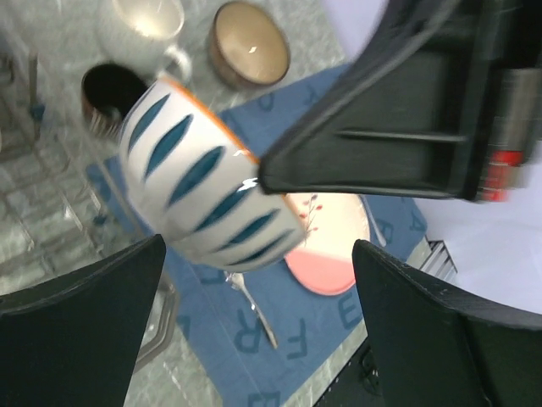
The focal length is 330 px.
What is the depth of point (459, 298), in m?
0.082
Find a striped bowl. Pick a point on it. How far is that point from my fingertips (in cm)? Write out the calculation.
Where the fingertips would meet: pixel (256, 245), depth ~ 14.9 cm
Striped bowl: pixel (204, 181), depth ~ 12.8 cm
Forward = object depth - fingertip depth = 12.8 - 14.9 = -2.1 cm
Right of the fingertips ~ -1.9 cm
Down from the fingertips ~ -2.7 cm
Straight-line distance = sqrt(forward**2 + right**2 + down**2) = sqrt((-2.1)**2 + (-1.9)**2 + (-2.7)**2) = 3.9 cm
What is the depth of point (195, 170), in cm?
12.7
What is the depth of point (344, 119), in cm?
12.9
